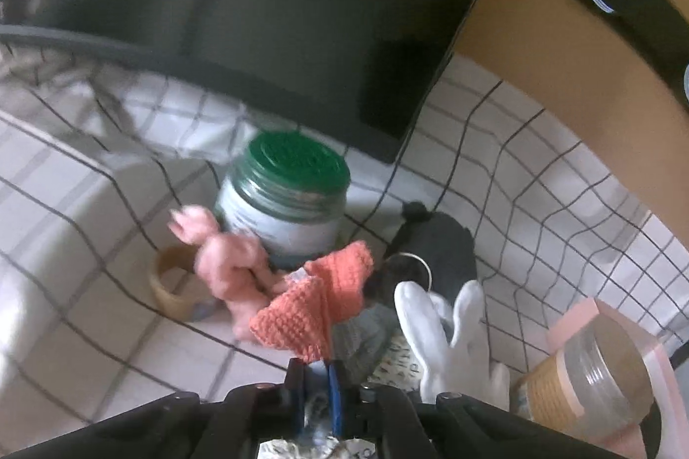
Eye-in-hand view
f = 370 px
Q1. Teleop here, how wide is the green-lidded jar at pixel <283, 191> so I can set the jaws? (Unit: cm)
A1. 7.3 cm

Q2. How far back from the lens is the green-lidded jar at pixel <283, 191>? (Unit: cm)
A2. 19.8 cm

